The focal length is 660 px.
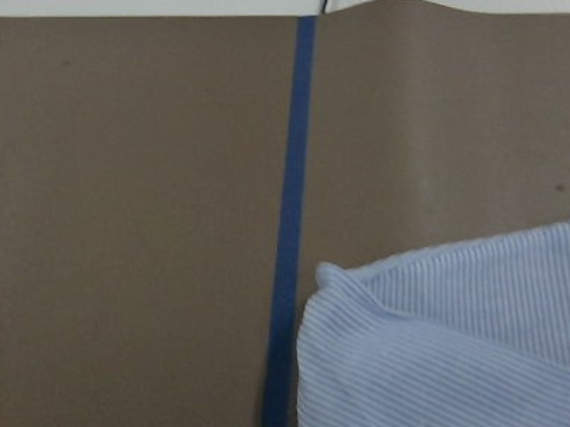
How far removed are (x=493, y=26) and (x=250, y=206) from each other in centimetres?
16.9

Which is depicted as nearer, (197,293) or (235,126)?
(197,293)

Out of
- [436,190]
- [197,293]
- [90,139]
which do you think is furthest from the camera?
[90,139]

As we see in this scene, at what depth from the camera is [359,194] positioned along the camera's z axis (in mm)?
311

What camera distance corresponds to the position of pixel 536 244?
0.966ft

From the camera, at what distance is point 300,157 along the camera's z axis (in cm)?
32.4

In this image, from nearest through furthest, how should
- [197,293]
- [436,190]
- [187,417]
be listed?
[187,417] → [197,293] → [436,190]

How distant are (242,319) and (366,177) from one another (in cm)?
9.0

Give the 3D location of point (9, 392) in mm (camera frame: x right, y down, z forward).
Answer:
(-114, 74, 268)

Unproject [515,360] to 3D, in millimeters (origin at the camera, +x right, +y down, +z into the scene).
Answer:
(89, 57, 267)

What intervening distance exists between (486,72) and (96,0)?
0.343 meters

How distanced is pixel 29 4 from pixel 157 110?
279mm

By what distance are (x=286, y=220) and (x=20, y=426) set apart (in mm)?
142

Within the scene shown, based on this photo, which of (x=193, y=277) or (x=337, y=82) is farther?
(x=337, y=82)

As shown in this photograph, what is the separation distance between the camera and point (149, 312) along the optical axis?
0.284 metres

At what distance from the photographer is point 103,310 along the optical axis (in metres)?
0.285

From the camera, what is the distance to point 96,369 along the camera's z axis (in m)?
0.272

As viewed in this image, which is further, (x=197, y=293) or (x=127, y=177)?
(x=127, y=177)

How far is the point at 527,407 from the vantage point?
0.258 m

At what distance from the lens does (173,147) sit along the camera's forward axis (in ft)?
1.086

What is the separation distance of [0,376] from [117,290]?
0.059 meters

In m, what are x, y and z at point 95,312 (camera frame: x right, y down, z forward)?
(-0.083, 0.043, 0.285)

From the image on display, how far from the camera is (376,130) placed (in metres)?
0.330
